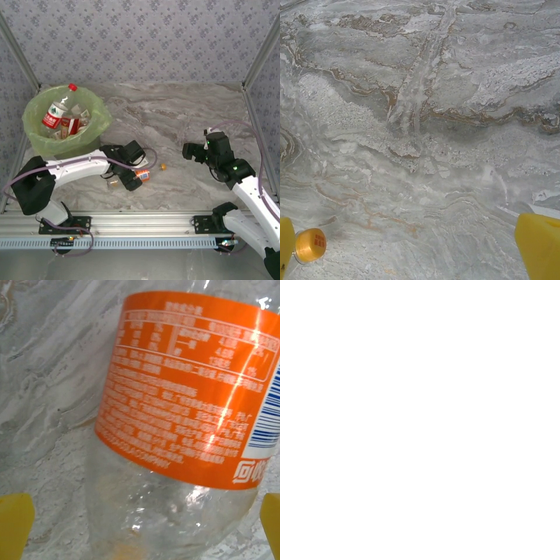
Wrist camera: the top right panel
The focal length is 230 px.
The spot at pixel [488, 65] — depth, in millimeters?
It's about 288 millimeters away.
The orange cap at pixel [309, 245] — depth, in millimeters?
It's about 209 millimeters away.
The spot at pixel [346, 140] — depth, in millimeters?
It's about 291 millimeters away.
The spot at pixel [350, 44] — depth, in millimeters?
It's about 342 millimeters away.
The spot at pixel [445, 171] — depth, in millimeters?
It's about 257 millimeters away.
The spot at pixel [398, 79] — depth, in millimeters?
It's about 306 millimeters away.
